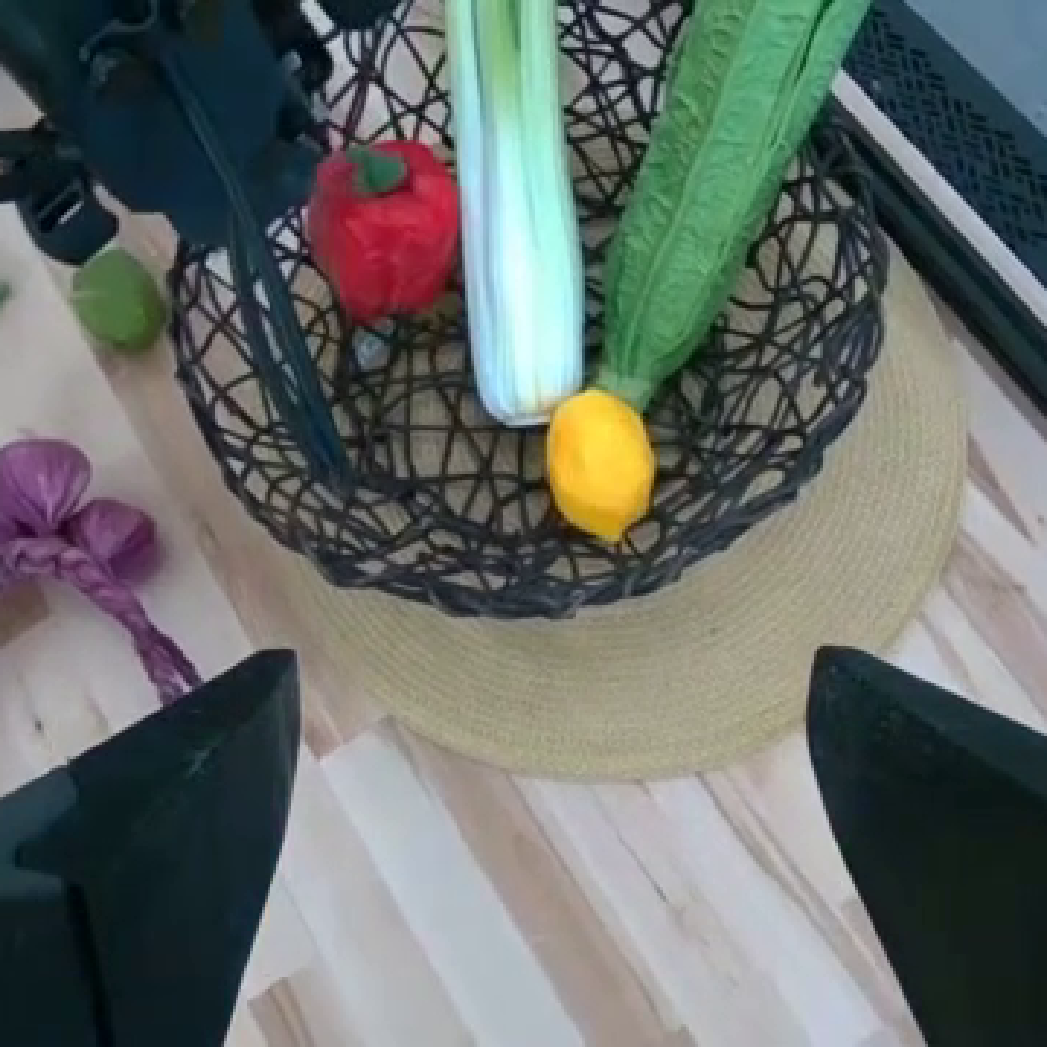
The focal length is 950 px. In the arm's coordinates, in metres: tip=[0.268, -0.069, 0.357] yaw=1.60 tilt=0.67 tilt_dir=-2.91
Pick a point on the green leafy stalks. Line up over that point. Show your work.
Green leafy stalks: pixel (719, 175)
Where the gripper would land: (602, 789)
Offset right in the picture ~ 0.061 m
Offset up in the picture ~ 0.251 m
Picture right, in the arm's axes = (cos(yaw), sin(yaw)) = (cos(1.60), sin(1.60)) = (-0.029, 1.000)
Picture up, in the arm's axes = (-sin(yaw), cos(yaw)) = (-1.000, -0.029)
Move = offset right * picture right + offset up * picture up = 0.061 * (-0.029, 1.000) + 0.251 * (-1.000, -0.029) = (-0.253, 0.054) m
Goal = tip + move = (0.268, -0.069) + (-0.253, 0.054) = (0.015, -0.015) m
Length of the move = sqrt((-0.253)**2 + 0.054**2) = 0.259 m
Already lined up (within 0.02 m)? 0.259 >= 0.02, so no
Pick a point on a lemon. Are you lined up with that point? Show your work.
Lemon: pixel (600, 460)
Where the gripper would land: (602, 789)
Offset right in the picture ~ 0.005 m
Offset up in the picture ~ 0.143 m
Picture right, in the arm's axes = (cos(yaw), sin(yaw)) = (cos(1.60), sin(1.60)) = (-0.029, 1.000)
Picture up, in the arm's axes = (-sin(yaw), cos(yaw)) = (-1.000, -0.029)
Move = offset right * picture right + offset up * picture up = 0.005 * (-0.029, 1.000) + 0.143 * (-1.000, -0.029) = (-0.143, 0.001) m
Goal = tip + move = (0.268, -0.069) + (-0.143, 0.001) = (0.125, -0.068) m
Length of the move = sqrt((-0.143)**2 + 0.001**2) = 0.143 m
Lined up (within 0.02 m)? 0.143 >= 0.02, so no
